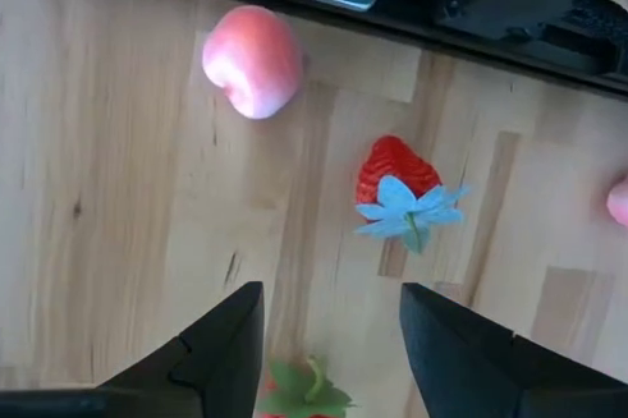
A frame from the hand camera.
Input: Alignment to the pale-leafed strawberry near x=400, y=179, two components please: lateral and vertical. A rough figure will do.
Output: The move is 23 mm right and 22 mm up.
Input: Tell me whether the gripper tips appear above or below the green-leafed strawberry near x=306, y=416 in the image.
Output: The gripper tips appear above the green-leafed strawberry near x=306, y=416 in the image.
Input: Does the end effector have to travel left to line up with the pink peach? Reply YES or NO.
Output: YES.
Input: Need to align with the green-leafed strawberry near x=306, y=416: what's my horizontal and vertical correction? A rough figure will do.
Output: Go 10 mm left and 66 mm down.
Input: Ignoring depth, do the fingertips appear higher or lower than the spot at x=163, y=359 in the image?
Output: The fingertips are higher in the image.
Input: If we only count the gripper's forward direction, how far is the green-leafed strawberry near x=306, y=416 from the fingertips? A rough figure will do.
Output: 27 mm along the approach axis.
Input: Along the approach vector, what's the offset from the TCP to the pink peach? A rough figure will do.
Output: 47 mm forward.
